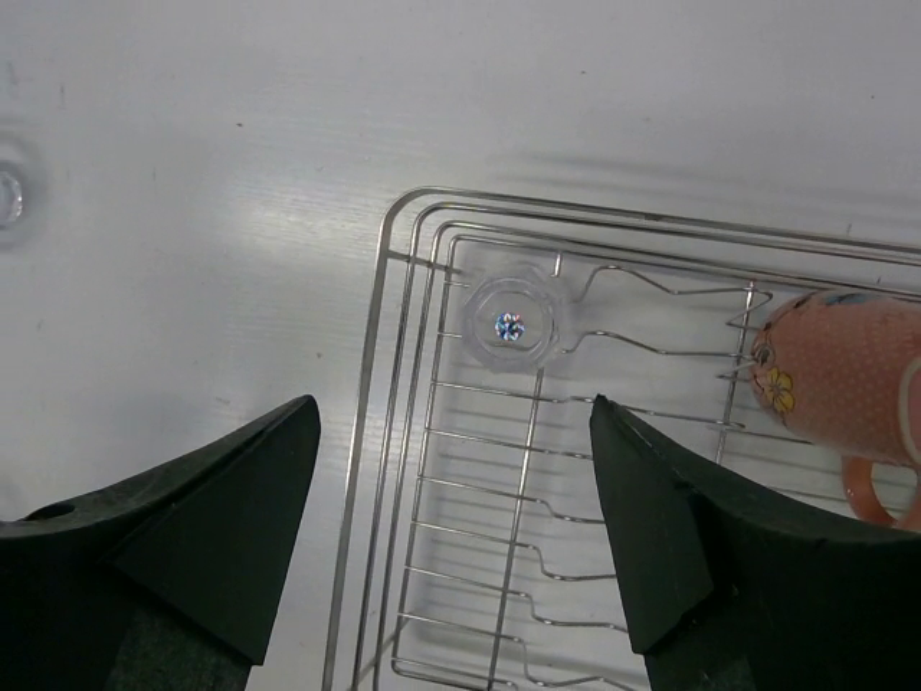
Of right or left, which half of the picture contains the mug at 836,356?
right
Holding the gripper still, which way must the mug at 836,356 be shifted, right or left as the camera sees it, to end up at the gripper?
left
